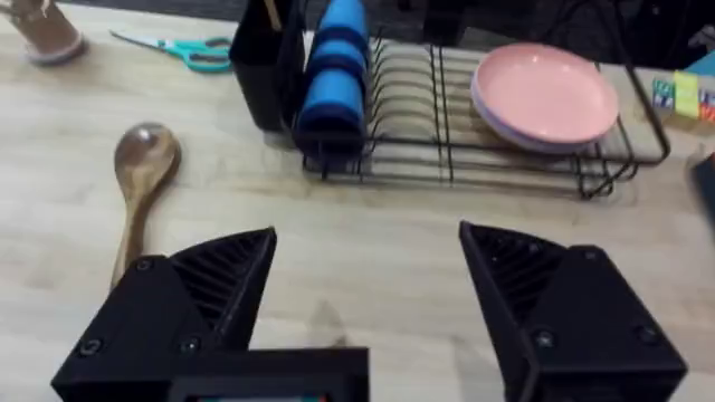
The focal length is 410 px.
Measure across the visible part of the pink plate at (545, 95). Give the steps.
True size ~ 17.6 cm
Edge pixels: (474, 76), (615, 123)
Size in the image = sqrt((615 - 474)**2 + (123 - 76)**2) = 149 px
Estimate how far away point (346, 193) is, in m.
0.481
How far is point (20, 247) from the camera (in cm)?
42.2
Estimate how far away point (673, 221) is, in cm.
48.5
